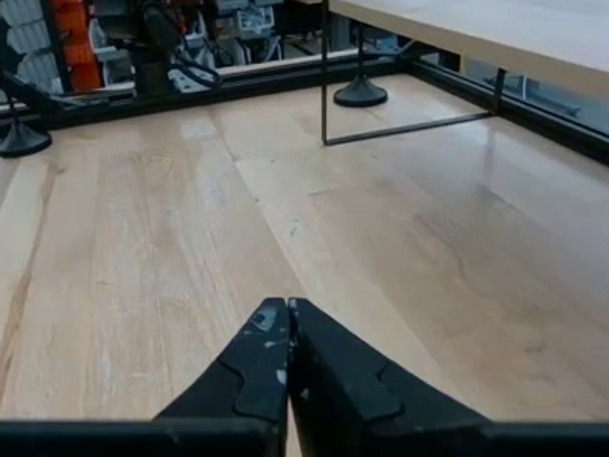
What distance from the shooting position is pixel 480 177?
0.467 meters

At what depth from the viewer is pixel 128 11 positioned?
0.595 meters

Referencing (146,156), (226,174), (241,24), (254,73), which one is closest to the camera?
(226,174)

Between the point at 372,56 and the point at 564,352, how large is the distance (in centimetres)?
57.8

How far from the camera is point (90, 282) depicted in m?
0.347

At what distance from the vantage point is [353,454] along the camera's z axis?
63 mm

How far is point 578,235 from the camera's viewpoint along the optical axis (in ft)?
1.253

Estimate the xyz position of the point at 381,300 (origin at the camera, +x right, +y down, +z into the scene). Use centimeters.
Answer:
(4.7, 4.5, 32.5)

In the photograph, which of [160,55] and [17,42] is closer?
[160,55]

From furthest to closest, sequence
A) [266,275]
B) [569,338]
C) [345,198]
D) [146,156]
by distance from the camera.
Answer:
1. [146,156]
2. [345,198]
3. [266,275]
4. [569,338]

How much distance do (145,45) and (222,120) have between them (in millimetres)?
144

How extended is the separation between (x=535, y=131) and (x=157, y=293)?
421 mm

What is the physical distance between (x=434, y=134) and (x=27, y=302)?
1.412 feet

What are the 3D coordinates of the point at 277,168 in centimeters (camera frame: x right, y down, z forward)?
(-2.9, -6.0, 50.3)

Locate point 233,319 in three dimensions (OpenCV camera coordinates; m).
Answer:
(-0.045, 0.057, 0.312)

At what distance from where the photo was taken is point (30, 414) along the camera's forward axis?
24.8 centimetres

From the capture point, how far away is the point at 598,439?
0.037 metres

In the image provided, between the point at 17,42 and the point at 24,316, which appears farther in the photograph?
the point at 17,42

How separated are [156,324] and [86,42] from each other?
2.444 metres

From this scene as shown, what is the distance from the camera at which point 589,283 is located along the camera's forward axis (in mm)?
335

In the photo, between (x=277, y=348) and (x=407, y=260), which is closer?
(x=277, y=348)

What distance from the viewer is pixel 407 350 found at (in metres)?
0.287

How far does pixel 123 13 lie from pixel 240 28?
1714mm
